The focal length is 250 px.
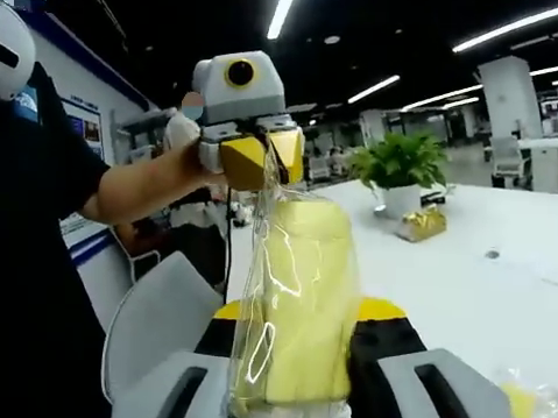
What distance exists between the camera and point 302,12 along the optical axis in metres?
2.318

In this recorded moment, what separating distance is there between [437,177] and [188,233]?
45.43 inches

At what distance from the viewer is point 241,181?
13.5 centimetres

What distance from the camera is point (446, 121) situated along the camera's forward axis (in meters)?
4.094

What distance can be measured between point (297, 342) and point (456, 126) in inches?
224.16

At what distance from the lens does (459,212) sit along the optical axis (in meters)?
0.707

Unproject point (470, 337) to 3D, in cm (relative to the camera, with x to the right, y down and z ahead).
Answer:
(27.0, 20.1, 24.4)

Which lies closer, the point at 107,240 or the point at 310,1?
the point at 107,240

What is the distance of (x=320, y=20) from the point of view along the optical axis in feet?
8.210

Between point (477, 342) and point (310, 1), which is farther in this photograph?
point (310, 1)

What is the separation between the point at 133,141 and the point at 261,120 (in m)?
3.182

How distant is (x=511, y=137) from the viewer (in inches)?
73.15

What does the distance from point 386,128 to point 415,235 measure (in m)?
4.867

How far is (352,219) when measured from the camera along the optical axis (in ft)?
3.282

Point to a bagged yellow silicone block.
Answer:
(296,303)

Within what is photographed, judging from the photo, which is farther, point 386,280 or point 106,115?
point 106,115

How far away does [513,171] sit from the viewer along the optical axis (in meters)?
1.937

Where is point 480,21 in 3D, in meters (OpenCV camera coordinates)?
(2.971, -2.826, 1.908)
